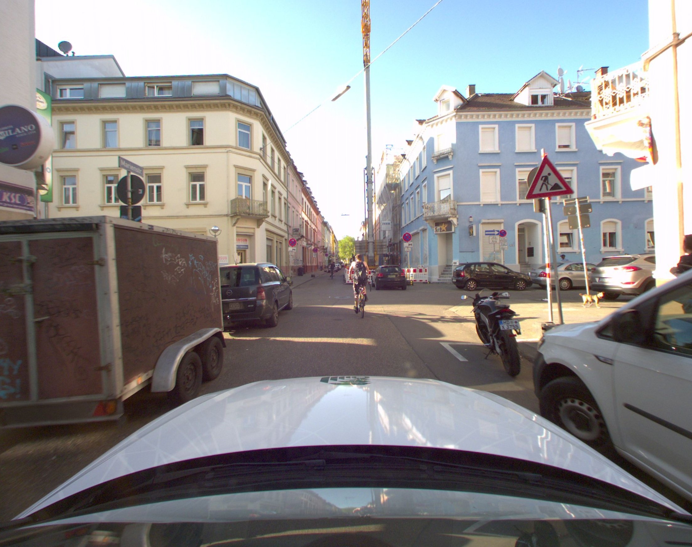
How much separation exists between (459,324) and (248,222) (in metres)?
16.4

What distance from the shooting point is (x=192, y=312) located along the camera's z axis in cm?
403

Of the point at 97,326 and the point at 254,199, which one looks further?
the point at 254,199

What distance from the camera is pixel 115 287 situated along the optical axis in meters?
2.64

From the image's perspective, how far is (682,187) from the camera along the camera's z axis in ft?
17.3

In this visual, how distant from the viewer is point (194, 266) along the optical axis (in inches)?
163

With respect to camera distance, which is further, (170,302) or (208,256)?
(208,256)

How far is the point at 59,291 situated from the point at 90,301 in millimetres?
266

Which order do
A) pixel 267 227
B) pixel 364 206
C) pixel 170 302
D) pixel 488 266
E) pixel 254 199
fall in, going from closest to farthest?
pixel 170 302, pixel 488 266, pixel 254 199, pixel 267 227, pixel 364 206

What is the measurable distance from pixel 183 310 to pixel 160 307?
0.48 m

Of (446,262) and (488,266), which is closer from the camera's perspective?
(488,266)

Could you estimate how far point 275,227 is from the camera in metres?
25.1

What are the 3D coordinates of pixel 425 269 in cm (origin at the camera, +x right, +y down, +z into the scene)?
(546, -27, 2063)

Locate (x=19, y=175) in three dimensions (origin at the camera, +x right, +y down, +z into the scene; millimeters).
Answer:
(-6000, -1776, 5369)

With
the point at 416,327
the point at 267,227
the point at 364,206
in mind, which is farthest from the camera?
the point at 364,206

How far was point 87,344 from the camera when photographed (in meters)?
2.58

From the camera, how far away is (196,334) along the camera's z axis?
3.90 metres

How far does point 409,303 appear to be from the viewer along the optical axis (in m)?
11.1

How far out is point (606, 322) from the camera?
6.23 feet

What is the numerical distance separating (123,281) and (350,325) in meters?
5.27

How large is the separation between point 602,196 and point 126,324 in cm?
2520

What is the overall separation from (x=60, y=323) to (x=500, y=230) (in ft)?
60.8

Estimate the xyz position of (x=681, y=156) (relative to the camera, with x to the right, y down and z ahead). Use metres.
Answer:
(5.83, -2.02, 5.24)
